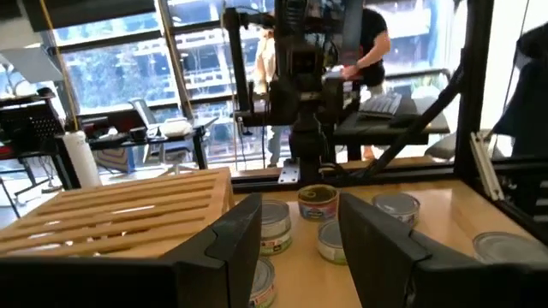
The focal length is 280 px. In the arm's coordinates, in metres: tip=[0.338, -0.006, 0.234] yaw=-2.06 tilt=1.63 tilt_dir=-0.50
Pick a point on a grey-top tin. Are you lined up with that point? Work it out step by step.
Grey-top tin: pixel (276, 222)
Going straight down, the gripper lands: below the picture
Error right in the picture: about -0.032 m
Error up in the picture: about 0.300 m
Picture right, in the arm's axes = (cos(yaw), sin(yaw)) = (cos(-2.06), sin(-2.06)) = (-0.470, -0.883)
Picture up, in the arm's axes = (-sin(yaw), cos(yaw)) = (0.883, -0.470)
Move = error right * picture right + error up * picture up = -0.032 * (-0.470, -0.883) + 0.300 * (0.883, -0.470) = (0.280, -0.113) m
Goal = tip + move = (0.338, -0.006) + (0.280, -0.113) = (0.618, -0.119) m
Length of the move = sqrt(0.280^2 + (-0.113)^2) = 0.302 m
Lined up (within 0.02 m)? 0.302 >= 0.02, so no
